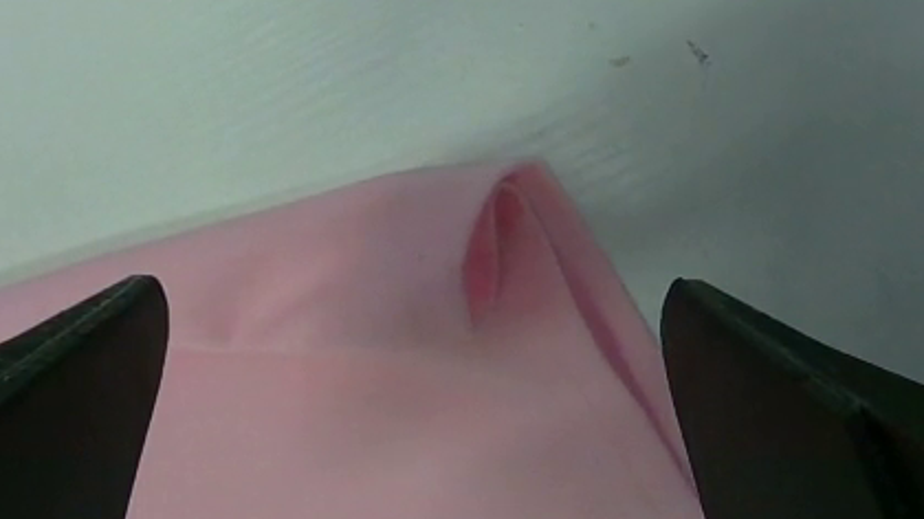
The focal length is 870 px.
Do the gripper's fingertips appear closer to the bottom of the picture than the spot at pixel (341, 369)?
no
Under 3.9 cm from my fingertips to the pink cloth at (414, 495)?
no
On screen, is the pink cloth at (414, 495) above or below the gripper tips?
below
